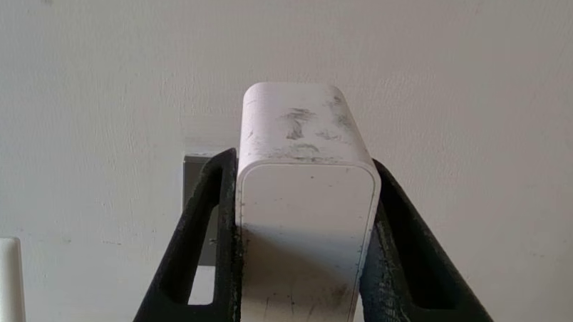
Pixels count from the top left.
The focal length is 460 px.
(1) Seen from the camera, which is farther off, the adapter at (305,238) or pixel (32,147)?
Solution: pixel (32,147)
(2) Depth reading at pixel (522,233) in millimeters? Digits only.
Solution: 376
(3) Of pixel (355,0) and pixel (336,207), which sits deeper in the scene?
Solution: pixel (355,0)
